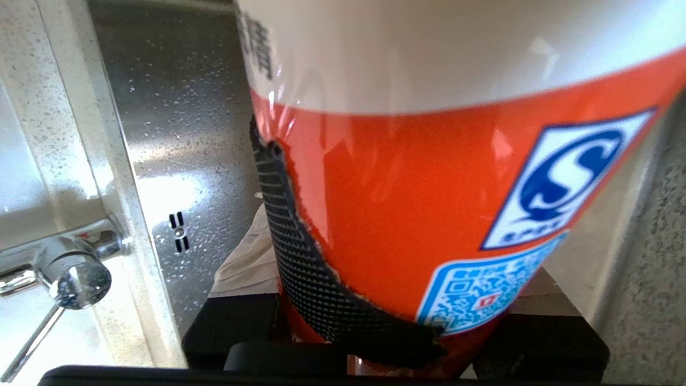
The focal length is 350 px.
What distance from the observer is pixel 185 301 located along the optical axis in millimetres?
439

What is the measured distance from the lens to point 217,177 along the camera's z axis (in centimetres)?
42.5

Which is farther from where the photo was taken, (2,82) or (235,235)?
(235,235)

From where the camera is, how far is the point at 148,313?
42.6 cm

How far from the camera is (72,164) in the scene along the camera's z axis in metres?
0.360

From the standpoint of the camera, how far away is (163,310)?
0.427 metres

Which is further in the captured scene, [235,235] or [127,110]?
[235,235]

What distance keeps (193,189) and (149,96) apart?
0.368 ft

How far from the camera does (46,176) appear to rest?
35.6 cm

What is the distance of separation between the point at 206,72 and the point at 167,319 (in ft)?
1.000

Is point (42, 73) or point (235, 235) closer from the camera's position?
point (42, 73)

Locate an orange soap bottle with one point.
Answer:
(407, 203)

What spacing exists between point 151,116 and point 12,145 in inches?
5.29

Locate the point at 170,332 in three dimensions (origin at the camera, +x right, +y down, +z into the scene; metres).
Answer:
(-0.221, 0.172, 0.439)

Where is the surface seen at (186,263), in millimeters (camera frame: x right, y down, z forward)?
(-194, 81, 427)

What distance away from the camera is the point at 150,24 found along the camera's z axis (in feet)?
1.080

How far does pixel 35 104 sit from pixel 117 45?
102 mm

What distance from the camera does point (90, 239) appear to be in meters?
0.354
